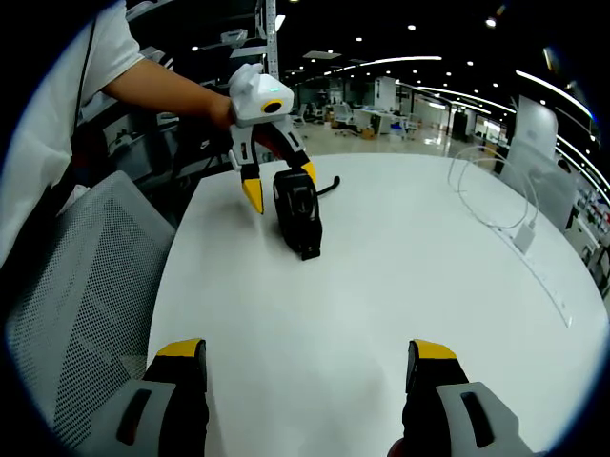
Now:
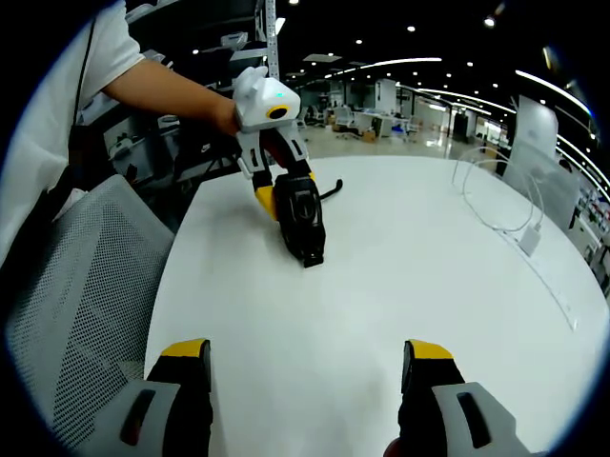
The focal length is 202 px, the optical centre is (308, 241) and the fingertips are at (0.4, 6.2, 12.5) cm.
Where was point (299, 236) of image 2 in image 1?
[296, 230]
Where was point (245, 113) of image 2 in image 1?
[241, 108]
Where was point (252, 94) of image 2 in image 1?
[248, 90]
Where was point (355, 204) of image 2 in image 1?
[352, 200]
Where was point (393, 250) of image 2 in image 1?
[388, 246]
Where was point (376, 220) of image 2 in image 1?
[373, 216]
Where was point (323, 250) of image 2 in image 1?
[320, 244]
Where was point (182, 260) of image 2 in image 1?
[182, 256]
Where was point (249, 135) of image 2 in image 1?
[243, 129]
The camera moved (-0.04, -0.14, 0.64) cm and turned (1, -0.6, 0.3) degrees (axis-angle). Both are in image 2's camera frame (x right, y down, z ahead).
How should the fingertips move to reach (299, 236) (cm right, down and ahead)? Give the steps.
In image 1: (296, 230)
Lens distortion: small
Without the rotation = (296, 230) rotated by (-1, 0.6, -0.3) degrees = (298, 234)
Disparity in y = 234 - 236 = -2 px, too small to triangulate
Depth by eye ≈ 22.7 cm
Right of the camera = (x - centre x) · depth / focal length = (299 - 308) · 22.7 / 202 = -1.0 cm
Down from the camera = (y - centre y) · depth / focal length = (236 - 241) · 22.7 / 202 = -0.6 cm
From the fingertips = (right, down, depth) - fingertips = (-1.0, -0.6, 22.7) - (0.4, 6.2, 12.5) = (-1.4, -6.8, 10.2) cm
Between the fingers? no
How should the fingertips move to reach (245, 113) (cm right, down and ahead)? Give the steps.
In image 1: (241, 108)
Lens distortion: too large to triangulate
Depth by eye ≈ 19.6 cm
Right of the camera ≈ -7.4 cm
Down from the camera ≈ -15.2 cm
From the fingertips = (right, down, depth) - fingertips = (-7.4, -15.2, 19.6) - (0.4, 6.2, 12.5) = (-7.8, -21.4, 7.1) cm
Between the fingers? no
